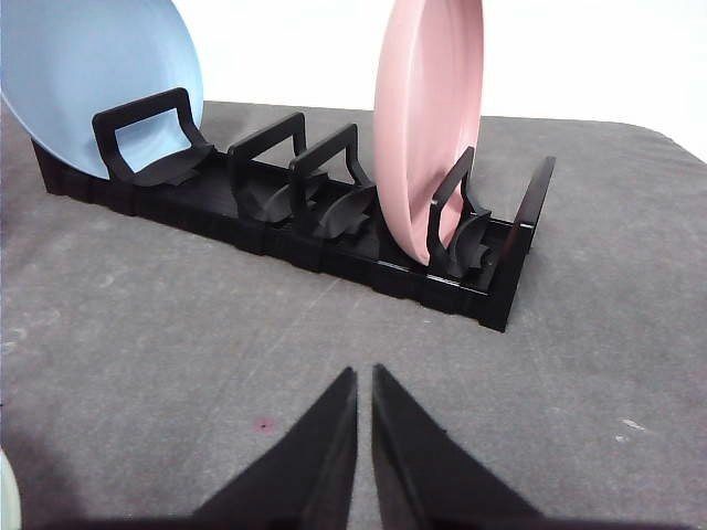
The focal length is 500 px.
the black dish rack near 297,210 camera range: 0.358 m
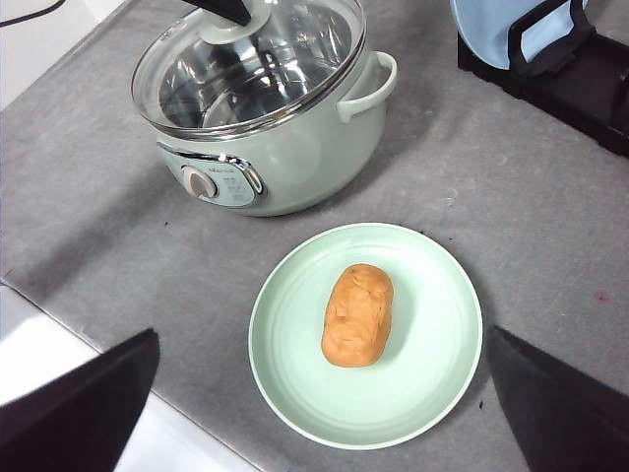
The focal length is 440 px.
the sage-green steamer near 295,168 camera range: 0.410 m
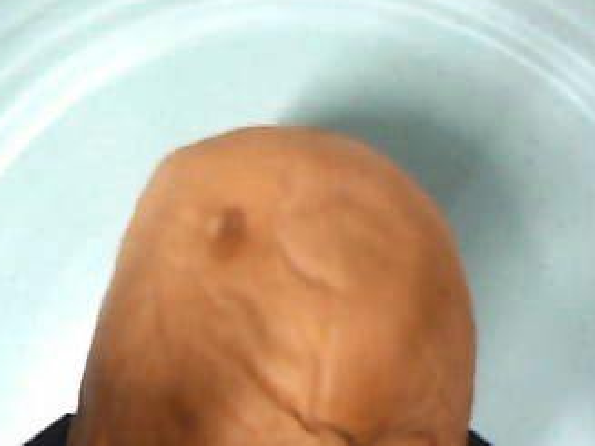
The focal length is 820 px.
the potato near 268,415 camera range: 0.092 m
